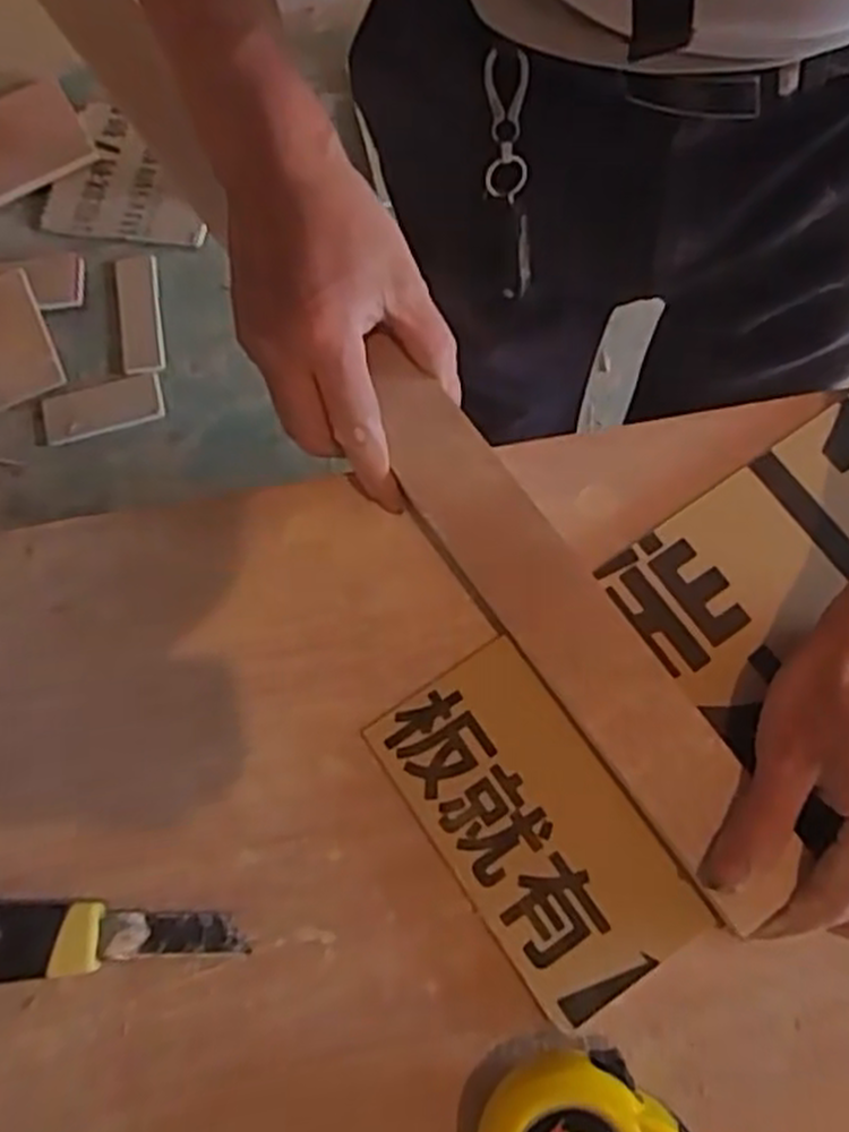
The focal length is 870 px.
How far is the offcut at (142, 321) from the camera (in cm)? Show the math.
Edges: (134, 255), (145, 373)
Real size ≈ 18.5 cm
Size in pixels = sqrt((145 - 134)^2 + (373 - 255)^2) = 119 px
Distance from the camera = focal length * real size / size in pixels = 870 * 18.5 / 119 = 135.3 cm
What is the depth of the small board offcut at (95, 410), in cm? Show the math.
Edges: (42, 424), (163, 394)
Real size ≈ 18.7 cm
Size in pixels = sqrt((163 - 42)^2 + (424 - 394)^2) = 125 px
Distance from the camera = focal length * real size / size in pixels = 870 * 18.7 / 125 = 130.2 cm
